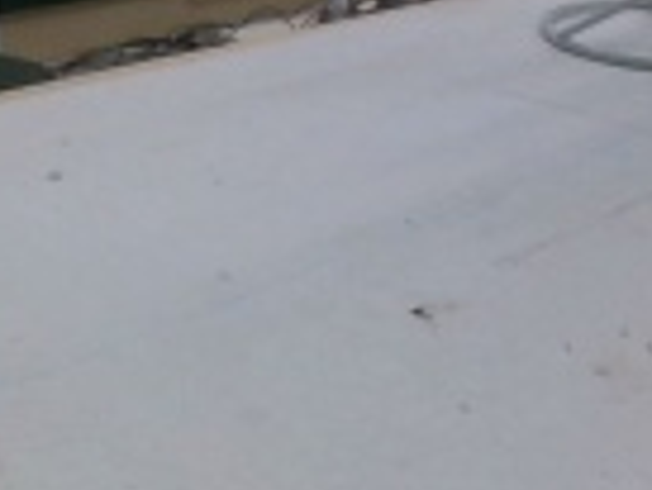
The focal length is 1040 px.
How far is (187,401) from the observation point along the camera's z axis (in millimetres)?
240

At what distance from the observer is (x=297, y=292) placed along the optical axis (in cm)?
28.5

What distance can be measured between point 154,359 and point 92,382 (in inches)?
0.64

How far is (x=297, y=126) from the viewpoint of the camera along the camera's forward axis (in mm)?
409

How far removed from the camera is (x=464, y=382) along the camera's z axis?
0.244 m

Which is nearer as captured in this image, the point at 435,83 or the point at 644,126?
the point at 644,126

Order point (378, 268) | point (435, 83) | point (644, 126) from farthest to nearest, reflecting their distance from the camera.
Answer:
point (435, 83) > point (644, 126) > point (378, 268)

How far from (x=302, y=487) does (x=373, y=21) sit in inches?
15.43

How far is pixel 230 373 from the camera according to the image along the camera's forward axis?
0.816 feet

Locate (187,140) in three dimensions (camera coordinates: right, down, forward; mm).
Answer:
(-52, -40, 395)

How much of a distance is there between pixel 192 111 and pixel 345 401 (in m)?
0.217

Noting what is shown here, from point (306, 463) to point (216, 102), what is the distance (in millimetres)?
245

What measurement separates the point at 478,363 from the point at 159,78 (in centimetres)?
26.5

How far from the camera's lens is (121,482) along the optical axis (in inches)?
8.41

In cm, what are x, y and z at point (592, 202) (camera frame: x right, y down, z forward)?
(8.8, -1.4, 33.9)

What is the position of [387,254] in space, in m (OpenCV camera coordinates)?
(0.018, 0.002, 0.305)

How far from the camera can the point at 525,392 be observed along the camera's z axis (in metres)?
0.240

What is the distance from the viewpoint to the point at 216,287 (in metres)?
0.288

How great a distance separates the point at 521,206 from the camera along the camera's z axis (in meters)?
0.334

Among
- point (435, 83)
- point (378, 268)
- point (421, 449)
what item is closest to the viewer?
point (421, 449)

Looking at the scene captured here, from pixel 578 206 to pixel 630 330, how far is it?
78mm

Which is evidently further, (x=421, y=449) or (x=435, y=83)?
(x=435, y=83)

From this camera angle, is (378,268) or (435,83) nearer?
(378,268)
